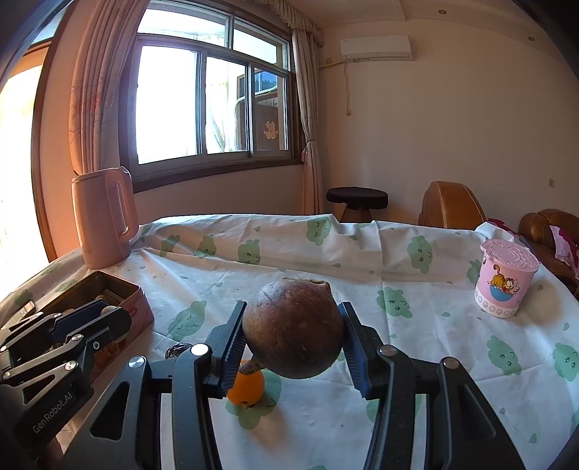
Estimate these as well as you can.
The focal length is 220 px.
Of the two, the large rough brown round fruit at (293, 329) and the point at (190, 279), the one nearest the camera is the large rough brown round fruit at (293, 329).
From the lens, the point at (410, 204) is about 84 inches away.
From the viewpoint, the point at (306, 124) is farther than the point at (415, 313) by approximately 71 inches.
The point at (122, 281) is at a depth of 10 inches.
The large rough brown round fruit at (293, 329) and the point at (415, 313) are 9 inches apart.
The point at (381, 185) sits 88 inches from the camera.
